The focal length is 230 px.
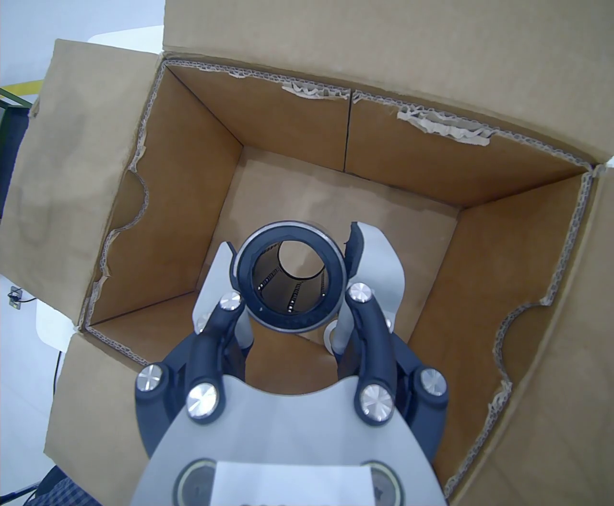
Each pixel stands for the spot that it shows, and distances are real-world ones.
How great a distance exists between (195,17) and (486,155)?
0.699 feet

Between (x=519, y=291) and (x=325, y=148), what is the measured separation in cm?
19.2

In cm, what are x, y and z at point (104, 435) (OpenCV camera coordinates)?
(-14.5, 14.6, 15.6)

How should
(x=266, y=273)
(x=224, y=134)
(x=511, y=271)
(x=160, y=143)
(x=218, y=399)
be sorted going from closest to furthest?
(x=218, y=399) < (x=266, y=273) < (x=511, y=271) < (x=160, y=143) < (x=224, y=134)

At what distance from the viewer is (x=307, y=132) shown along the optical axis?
0.204m

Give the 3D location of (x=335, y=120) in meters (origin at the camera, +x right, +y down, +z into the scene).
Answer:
(0.028, -0.091, 0.167)

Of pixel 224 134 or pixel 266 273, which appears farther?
pixel 224 134

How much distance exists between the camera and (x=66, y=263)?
173 mm

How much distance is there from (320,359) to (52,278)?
0.860 feet

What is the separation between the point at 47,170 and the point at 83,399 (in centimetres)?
18.6

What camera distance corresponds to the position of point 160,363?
7.1cm

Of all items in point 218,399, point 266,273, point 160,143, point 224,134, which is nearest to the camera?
point 218,399

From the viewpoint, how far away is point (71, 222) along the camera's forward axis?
171mm

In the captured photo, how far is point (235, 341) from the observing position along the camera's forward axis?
0.083 m

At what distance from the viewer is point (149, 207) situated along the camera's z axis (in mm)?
195

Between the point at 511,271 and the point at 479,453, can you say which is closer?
the point at 479,453

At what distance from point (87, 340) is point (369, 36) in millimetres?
286

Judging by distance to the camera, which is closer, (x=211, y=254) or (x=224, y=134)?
(x=224, y=134)

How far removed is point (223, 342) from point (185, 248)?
215mm

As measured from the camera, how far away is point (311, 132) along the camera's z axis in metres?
0.200

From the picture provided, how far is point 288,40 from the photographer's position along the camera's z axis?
131 millimetres

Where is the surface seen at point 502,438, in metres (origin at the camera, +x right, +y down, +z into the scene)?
(0.119, 0.113, 0.112)

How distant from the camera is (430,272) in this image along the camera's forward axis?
10.35 inches
